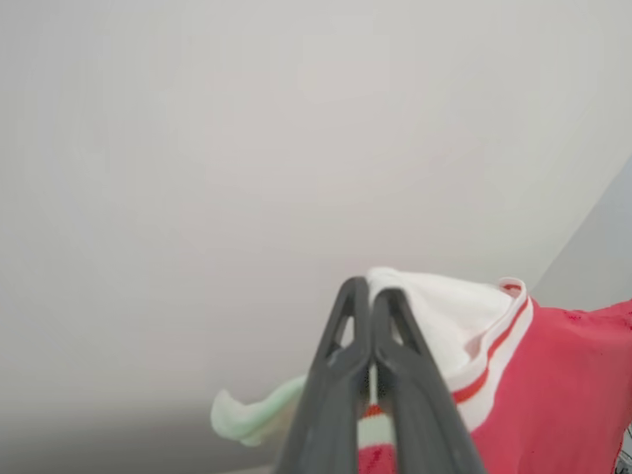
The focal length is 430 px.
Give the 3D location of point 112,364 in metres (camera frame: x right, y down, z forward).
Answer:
(-0.185, 0.116, 0.422)

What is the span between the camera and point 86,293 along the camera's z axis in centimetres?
38.0

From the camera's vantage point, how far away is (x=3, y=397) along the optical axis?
397 mm

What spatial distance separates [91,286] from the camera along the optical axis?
37.8 cm

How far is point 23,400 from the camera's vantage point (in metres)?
0.405

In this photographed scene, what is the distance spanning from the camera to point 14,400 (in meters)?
0.402

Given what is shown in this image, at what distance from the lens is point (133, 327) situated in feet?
1.352

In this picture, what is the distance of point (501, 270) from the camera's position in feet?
1.958

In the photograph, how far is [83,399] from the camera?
0.428m

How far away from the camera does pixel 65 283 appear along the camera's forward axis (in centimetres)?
36.9
